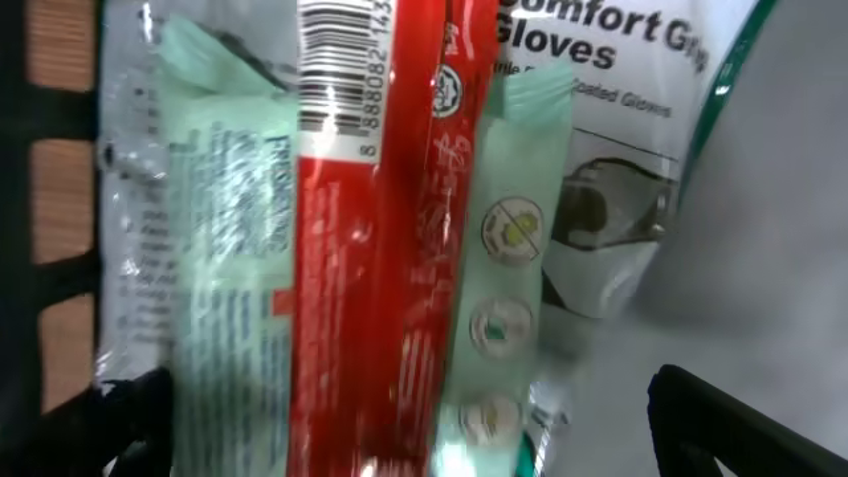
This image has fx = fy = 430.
1. Asked to hand over the right-hand one of the two as seen in the picture, which would you give, the red packet at 387,145 or the green packet at 228,113?
The red packet.
2. Which half of the picture (left or right) would you mask so that the green packet at 228,113 stays visible?
Right.
